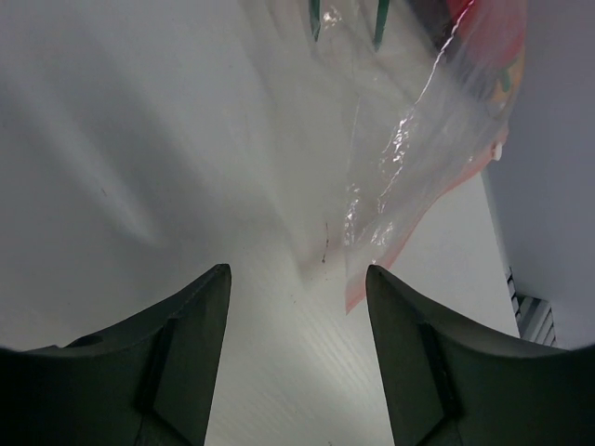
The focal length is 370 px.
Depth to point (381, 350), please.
~12.5 cm.
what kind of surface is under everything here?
it's a smooth, plain, pale greyish surface.
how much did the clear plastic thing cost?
can't tell from the photo
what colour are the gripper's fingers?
black
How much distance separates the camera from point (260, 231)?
~17.5 cm.
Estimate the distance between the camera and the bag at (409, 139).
~23.6 cm.
